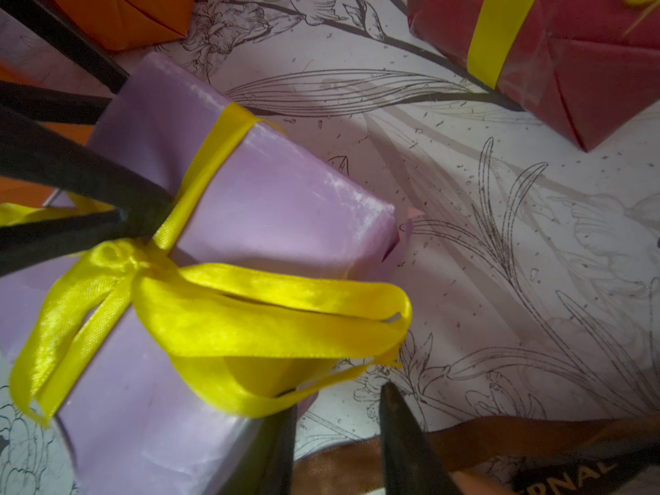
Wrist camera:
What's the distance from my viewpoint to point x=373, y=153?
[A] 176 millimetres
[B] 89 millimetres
[A] 176 millimetres
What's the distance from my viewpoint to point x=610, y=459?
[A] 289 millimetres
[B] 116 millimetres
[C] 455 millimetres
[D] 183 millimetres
[B] 116 millimetres
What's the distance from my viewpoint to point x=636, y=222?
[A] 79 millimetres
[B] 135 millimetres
[B] 135 millimetres
